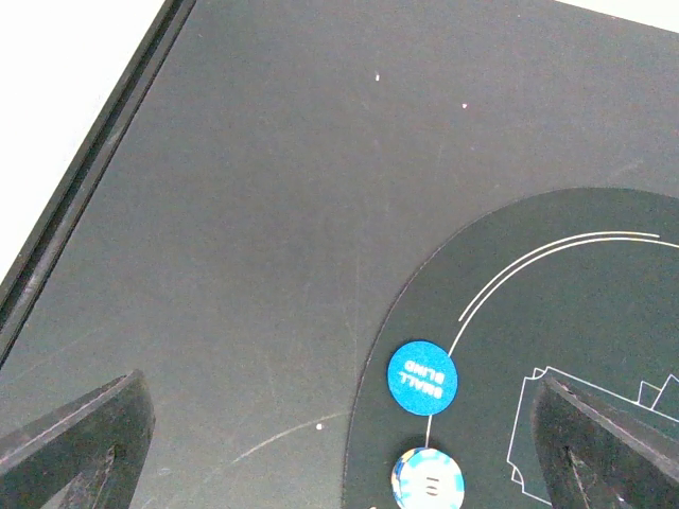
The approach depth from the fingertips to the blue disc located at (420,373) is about 15 cm.
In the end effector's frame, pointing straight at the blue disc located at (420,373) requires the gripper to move down.
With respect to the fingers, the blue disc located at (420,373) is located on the right.
